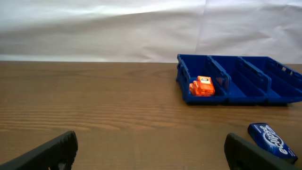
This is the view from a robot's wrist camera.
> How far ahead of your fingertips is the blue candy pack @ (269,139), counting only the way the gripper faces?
145 mm
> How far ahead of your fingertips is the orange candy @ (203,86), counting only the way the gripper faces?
288 mm
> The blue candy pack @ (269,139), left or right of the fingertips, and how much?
Right by 211 mm
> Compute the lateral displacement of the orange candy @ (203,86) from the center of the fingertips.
Right by 124 mm
